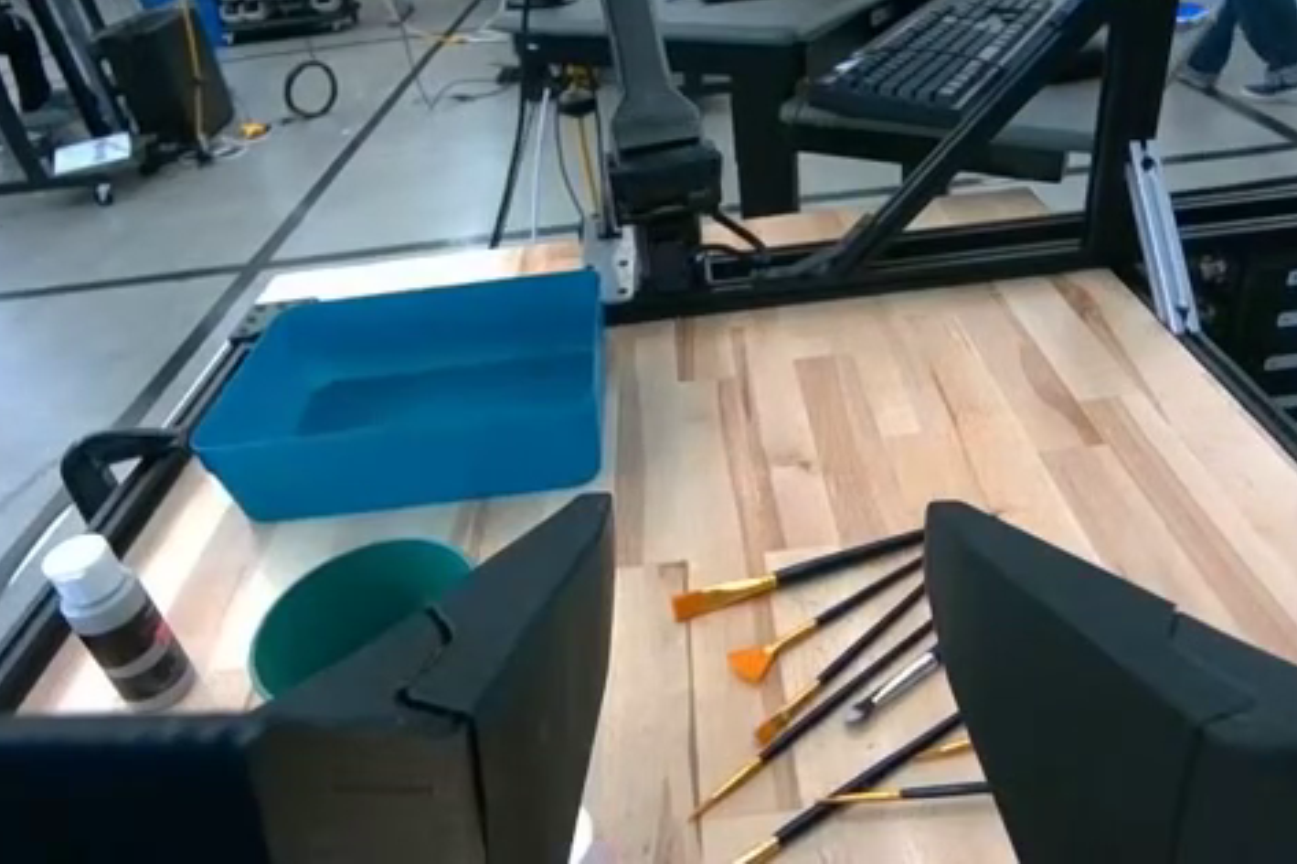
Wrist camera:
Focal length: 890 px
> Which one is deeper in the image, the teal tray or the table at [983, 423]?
teal tray
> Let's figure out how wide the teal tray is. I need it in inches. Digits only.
10.7
